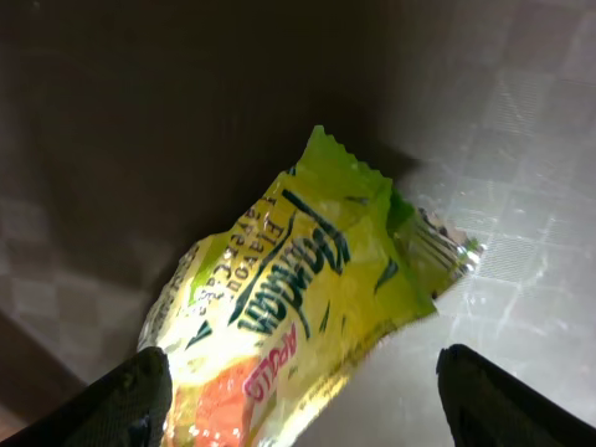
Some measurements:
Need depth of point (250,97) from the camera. 3.5in
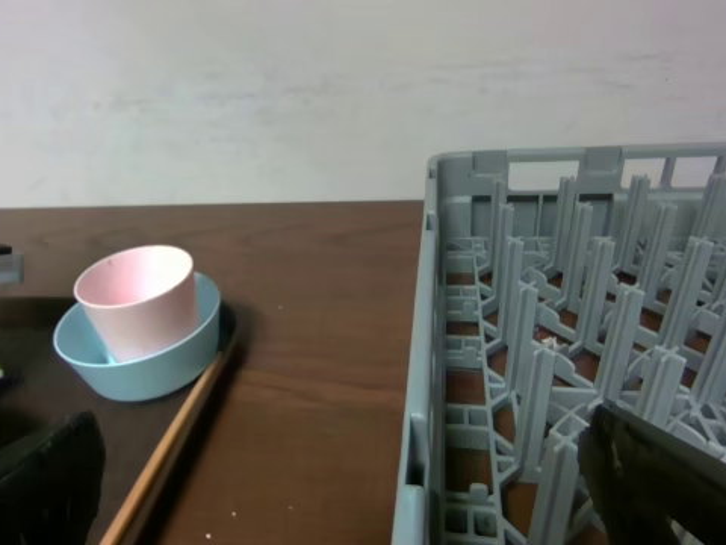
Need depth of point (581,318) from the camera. 13.4in
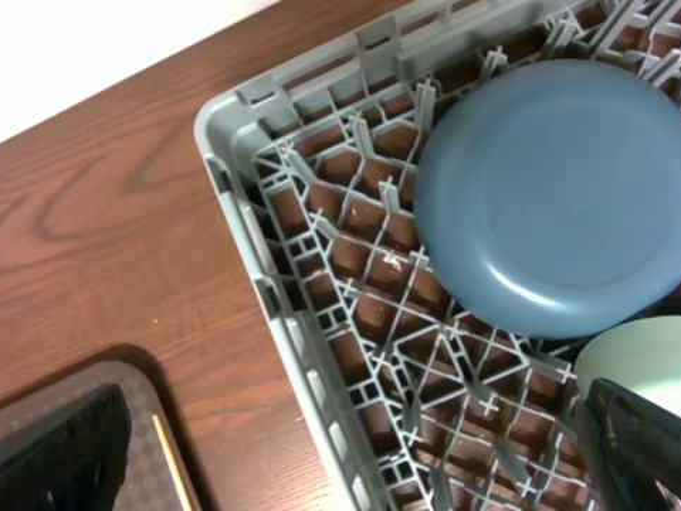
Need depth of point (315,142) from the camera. 16.3in
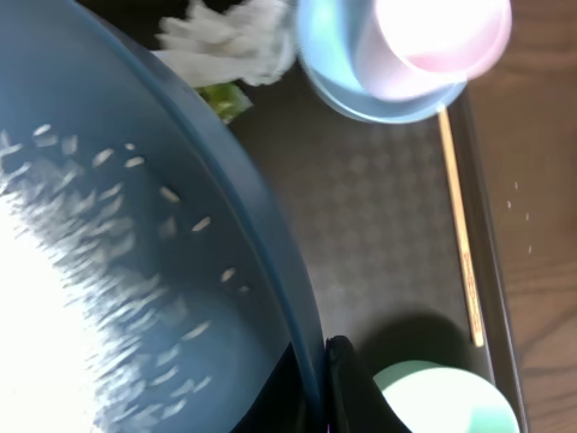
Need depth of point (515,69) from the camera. 11.8in
